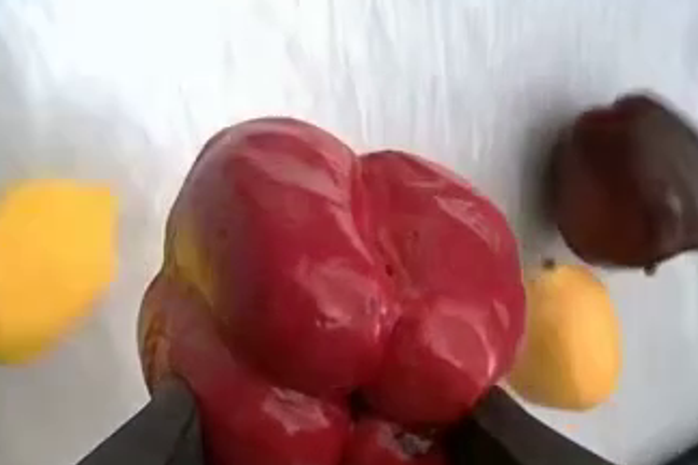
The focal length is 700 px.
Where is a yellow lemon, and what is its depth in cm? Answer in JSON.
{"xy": [24, 268], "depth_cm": 22.0}
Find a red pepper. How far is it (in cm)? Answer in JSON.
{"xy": [337, 298], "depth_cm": 9.4}
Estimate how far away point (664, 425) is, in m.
0.43
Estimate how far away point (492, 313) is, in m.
0.10
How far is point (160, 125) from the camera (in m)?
0.27
